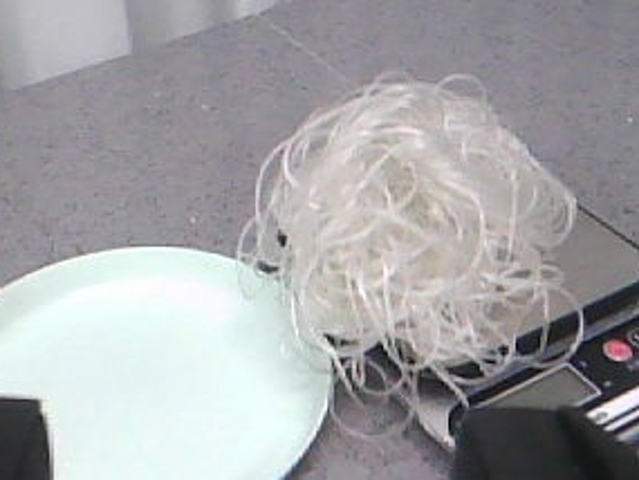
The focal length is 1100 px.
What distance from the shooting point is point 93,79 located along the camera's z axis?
0.74m

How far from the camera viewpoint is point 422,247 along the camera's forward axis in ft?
1.47

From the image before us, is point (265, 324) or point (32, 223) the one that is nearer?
point (265, 324)

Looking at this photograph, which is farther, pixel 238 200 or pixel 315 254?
pixel 238 200

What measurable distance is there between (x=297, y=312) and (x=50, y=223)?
199 mm

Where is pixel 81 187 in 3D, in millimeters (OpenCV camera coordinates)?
(-140, -31, 639)

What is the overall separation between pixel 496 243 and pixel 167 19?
419mm

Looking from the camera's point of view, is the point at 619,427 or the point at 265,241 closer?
the point at 619,427

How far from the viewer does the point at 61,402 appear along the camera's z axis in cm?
49.4

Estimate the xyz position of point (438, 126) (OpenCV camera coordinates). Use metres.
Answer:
(0.051, -0.049, 0.474)

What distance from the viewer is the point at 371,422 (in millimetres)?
487

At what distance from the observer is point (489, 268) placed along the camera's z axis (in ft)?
1.56

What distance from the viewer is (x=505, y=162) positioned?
484 mm

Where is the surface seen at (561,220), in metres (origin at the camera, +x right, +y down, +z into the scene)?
(0.115, -0.009, 0.530)

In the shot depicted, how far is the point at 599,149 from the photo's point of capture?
661mm

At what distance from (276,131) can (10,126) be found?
173 mm

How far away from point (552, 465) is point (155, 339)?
435 mm

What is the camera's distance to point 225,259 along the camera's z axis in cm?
54.7

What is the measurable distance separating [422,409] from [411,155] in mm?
106

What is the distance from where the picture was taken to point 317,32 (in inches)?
31.13

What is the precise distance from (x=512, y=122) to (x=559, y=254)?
0.18 metres

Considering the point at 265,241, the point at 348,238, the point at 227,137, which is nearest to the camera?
the point at 348,238

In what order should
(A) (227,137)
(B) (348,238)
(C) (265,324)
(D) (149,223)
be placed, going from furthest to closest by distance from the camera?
1. (A) (227,137)
2. (D) (149,223)
3. (C) (265,324)
4. (B) (348,238)
